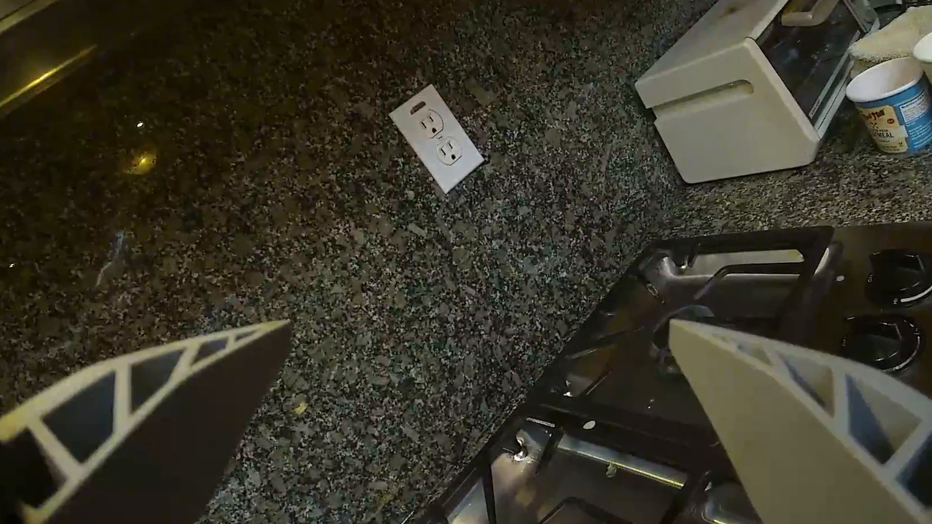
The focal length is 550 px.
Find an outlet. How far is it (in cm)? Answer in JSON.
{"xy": [425, 120], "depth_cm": 64.4}
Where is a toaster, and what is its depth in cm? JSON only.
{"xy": [744, 97], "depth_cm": 68.8}
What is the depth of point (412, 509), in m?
0.570
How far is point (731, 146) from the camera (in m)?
0.747
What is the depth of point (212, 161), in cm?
52.2
